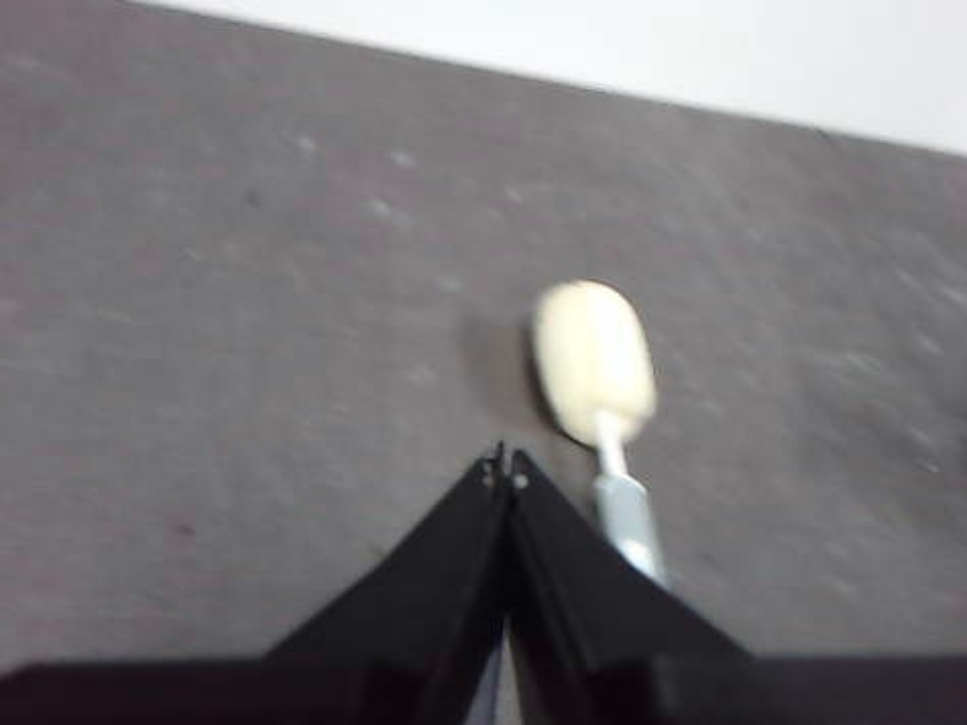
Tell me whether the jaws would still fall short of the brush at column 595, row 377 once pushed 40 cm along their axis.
No
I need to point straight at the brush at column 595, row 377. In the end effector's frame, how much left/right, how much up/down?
Right 41 mm, down 112 mm
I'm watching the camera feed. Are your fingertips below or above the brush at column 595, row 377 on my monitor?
Below
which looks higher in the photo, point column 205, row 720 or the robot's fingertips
The robot's fingertips
